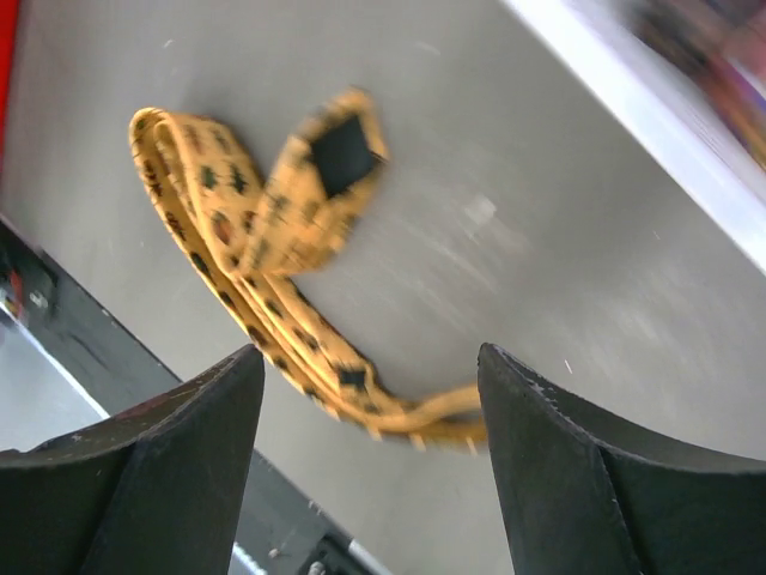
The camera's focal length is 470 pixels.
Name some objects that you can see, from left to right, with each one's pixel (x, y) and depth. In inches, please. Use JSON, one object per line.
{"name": "orange patterned cloth strap", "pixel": [245, 236], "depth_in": 13.7}
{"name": "white shelf", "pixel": [663, 110], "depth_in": 6.3}

